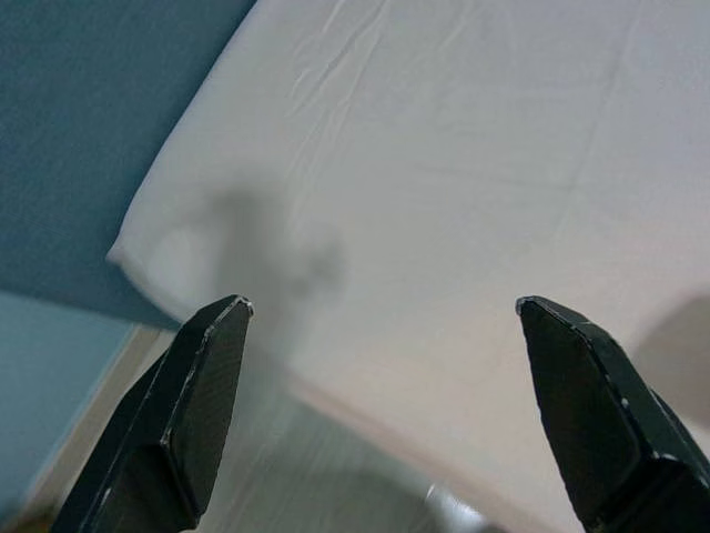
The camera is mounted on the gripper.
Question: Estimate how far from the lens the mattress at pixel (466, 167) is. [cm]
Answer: Its depth is about 38.1 centimeters.

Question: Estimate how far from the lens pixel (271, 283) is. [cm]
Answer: Its depth is about 38.5 centimeters.

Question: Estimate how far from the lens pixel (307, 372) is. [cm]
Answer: Its depth is about 35.9 centimeters.

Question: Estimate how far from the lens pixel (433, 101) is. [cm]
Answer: Its depth is about 41.5 centimeters.

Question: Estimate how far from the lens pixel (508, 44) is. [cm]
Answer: Its depth is about 42.3 centimeters.

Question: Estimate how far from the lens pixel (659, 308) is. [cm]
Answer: Its depth is about 30.3 centimeters.

